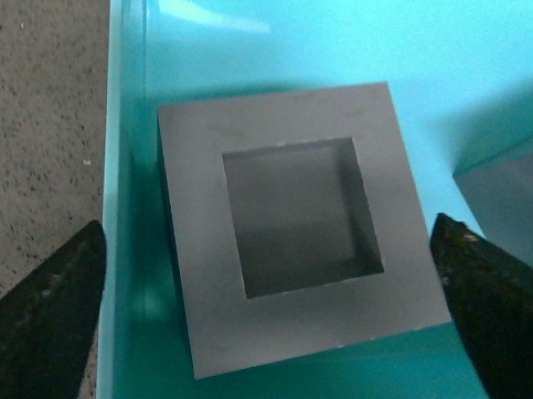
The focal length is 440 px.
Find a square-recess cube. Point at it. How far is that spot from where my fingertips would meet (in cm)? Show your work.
Where the fingertips would meet: pixel (265, 233), depth ~ 10.2 cm
Square-recess cube: pixel (299, 234), depth ~ 15.7 cm
Ahead = object depth - fingertip depth = 15.7 - 10.2 = 5.5 cm
Right of the fingertips ~ 1.8 cm
Down from the fingertips ~ 1.0 cm
Distance = sqrt(ahead**2 + right**2 + down**2) = sqrt(5.5**2 + 1.8**2 + 1.0**2) = 5.9 cm
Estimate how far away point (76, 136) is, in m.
0.232
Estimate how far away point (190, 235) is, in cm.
14.1
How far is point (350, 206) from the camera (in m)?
0.163
